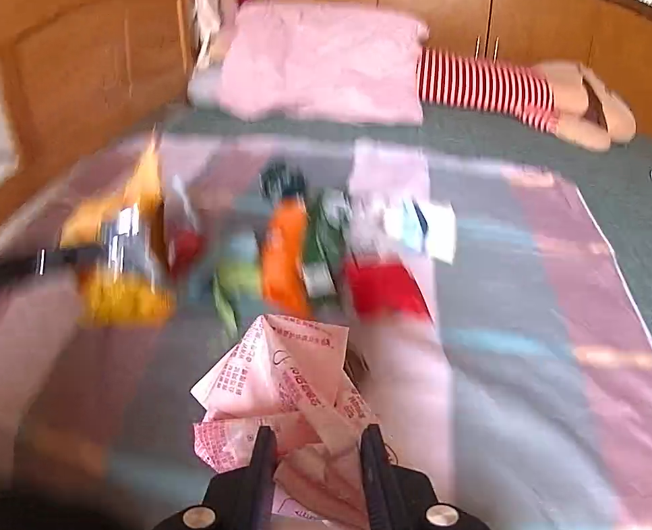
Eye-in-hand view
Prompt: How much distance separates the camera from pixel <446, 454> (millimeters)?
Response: 300

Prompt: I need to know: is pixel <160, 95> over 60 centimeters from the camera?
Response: Yes.

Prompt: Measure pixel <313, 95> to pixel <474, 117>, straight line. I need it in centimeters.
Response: 41.9

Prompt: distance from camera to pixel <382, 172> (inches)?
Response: 27.0

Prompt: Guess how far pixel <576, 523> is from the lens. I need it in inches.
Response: 9.5

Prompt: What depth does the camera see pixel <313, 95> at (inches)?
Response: 35.3

